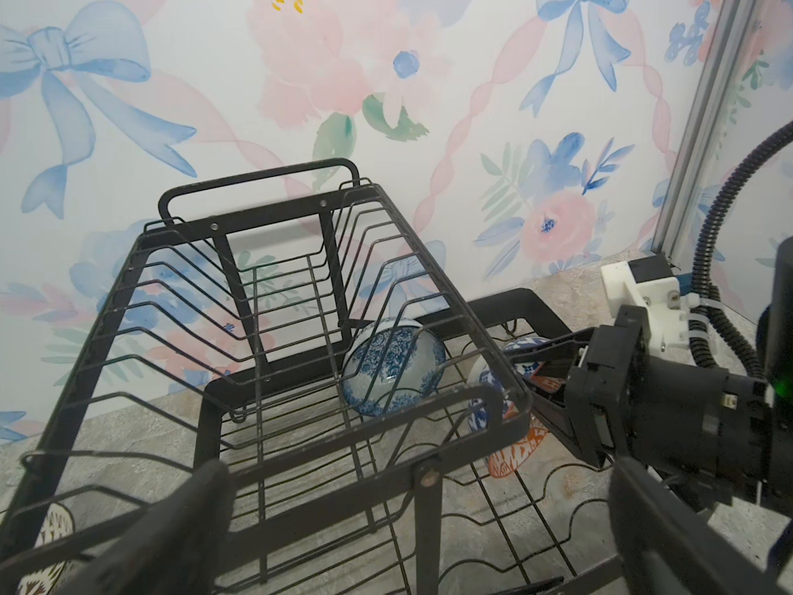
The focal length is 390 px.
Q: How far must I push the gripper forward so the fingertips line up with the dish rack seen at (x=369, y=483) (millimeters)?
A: 35
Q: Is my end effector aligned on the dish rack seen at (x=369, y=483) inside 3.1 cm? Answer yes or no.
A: no
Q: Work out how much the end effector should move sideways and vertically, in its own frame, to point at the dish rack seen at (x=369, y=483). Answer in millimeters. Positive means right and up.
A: (-18, -49)
